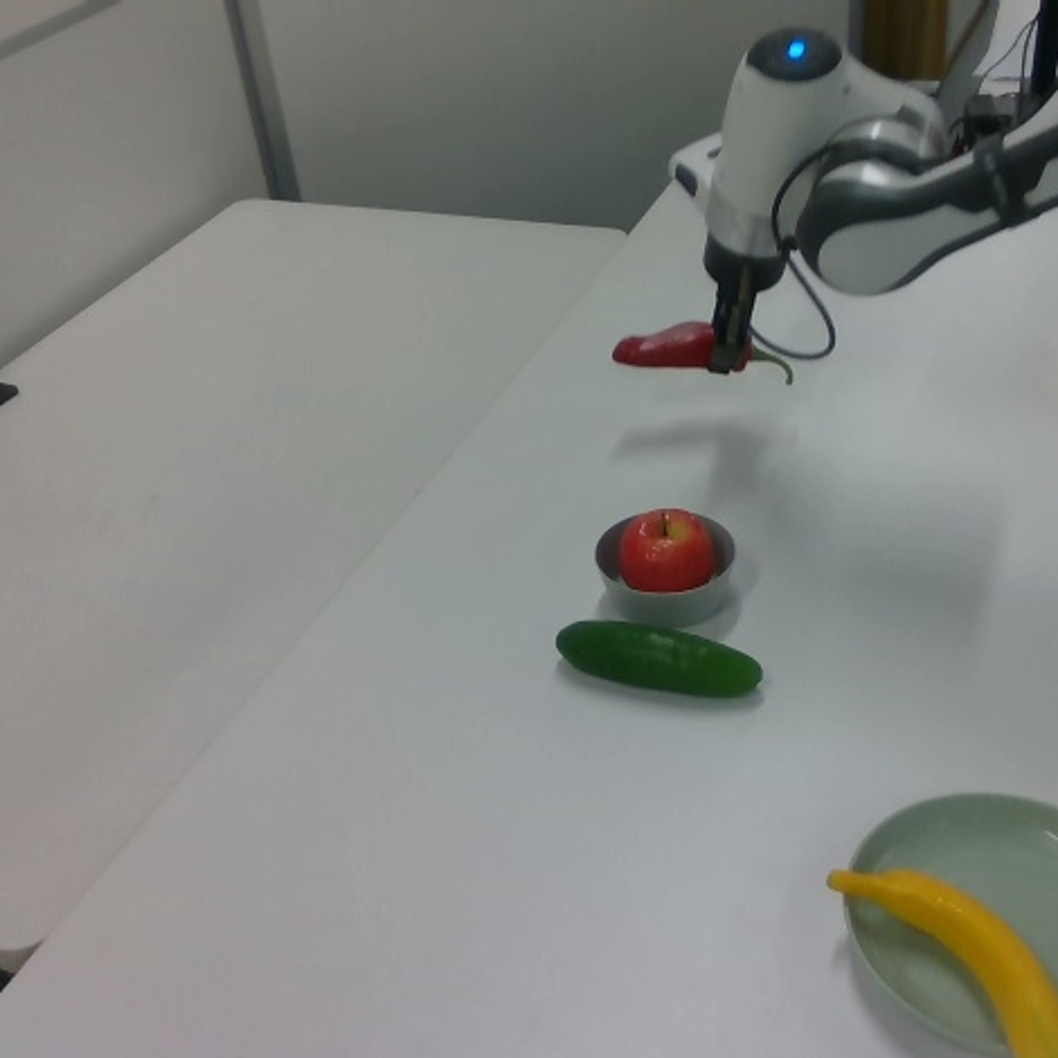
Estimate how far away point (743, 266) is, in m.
1.190
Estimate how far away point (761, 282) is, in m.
1.206
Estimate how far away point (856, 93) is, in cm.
104.3
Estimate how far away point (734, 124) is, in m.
1.072
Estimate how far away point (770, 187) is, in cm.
110.3
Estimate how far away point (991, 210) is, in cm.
98.2
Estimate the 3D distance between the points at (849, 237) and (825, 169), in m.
0.076
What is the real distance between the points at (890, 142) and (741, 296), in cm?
21.9
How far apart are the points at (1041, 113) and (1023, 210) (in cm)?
6.7
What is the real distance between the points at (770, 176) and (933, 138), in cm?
12.7
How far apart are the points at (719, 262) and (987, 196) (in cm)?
28.4
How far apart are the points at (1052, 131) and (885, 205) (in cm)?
12.4
